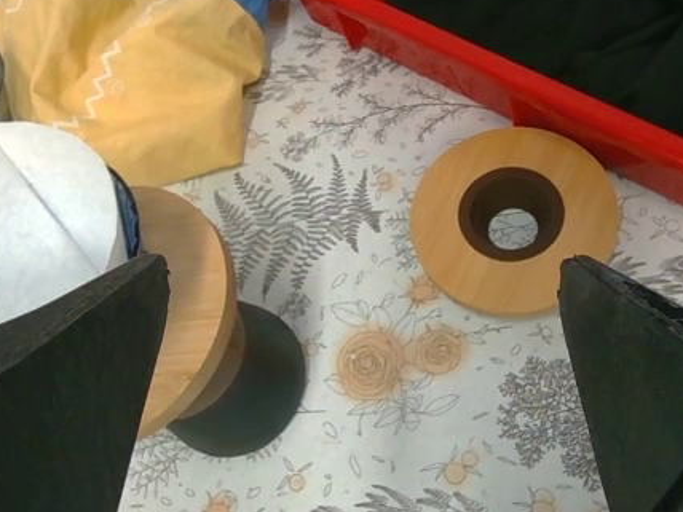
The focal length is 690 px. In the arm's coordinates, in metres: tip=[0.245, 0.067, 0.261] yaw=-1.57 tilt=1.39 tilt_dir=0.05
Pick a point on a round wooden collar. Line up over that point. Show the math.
Round wooden collar: pixel (182, 236)
Spot straight below the gripper: (489, 449)
Gap right in the image ≈ -0.114 m
Gap up in the image ≈ 0.074 m
Image right, in the arm's axes = (cos(yaw), sin(yaw)) = (cos(-1.57), sin(-1.57)) = (0.001, -1.000)
Image up, in the arm's axes = (-sin(yaw), cos(yaw)) = (1.000, 0.001)
Move = gap right × image right + gap up × image up = -0.114 × (0.001, -1.000) + 0.074 × (1.000, 0.001) = (0.074, 0.114) m
Target = tip + move = (0.245, 0.067) + (0.074, 0.114) = (0.319, 0.181) m
Distance to move = √(0.074² + 0.114²) = 0.136 m
Already lined up (within 0.02 m)? 0.136 ≥ 0.02, so no
